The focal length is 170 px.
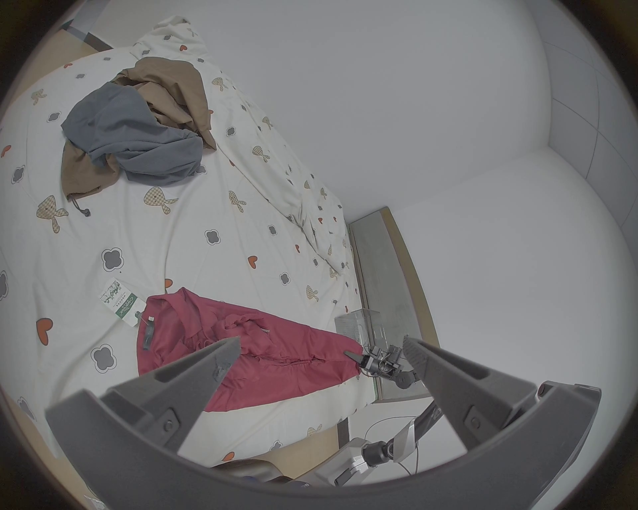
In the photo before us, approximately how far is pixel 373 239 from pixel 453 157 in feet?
3.284

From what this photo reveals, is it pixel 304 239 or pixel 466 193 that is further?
pixel 466 193

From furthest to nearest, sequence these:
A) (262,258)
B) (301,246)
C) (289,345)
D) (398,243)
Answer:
1. (398,243)
2. (301,246)
3. (262,258)
4. (289,345)

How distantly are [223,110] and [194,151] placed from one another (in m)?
0.419

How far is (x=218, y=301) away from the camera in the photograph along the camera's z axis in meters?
0.361

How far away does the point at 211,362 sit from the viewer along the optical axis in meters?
0.064

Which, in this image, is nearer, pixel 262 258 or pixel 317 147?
pixel 262 258

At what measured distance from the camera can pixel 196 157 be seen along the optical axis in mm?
348

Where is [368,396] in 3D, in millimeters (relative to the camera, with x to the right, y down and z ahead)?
(271, 773, 763)

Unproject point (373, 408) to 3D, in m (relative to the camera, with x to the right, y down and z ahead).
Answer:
(0.278, 0.773, 0.670)

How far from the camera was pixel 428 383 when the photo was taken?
0.211ft

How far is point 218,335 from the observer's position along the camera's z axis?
290 millimetres

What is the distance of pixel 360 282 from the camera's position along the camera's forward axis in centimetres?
130.7

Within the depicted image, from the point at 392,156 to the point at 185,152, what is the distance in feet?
4.145

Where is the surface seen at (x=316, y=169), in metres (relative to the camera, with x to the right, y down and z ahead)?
(-0.020, -0.620, 1.156)

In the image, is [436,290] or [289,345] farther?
[436,290]

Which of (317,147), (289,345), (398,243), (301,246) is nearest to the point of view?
(289,345)

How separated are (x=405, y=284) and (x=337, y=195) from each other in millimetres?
867

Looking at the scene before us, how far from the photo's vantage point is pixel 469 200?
121.8cm

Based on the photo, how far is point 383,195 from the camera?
4.641ft

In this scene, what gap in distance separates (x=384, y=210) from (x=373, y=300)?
854 millimetres

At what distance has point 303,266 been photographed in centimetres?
74.5

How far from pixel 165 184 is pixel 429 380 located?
560mm
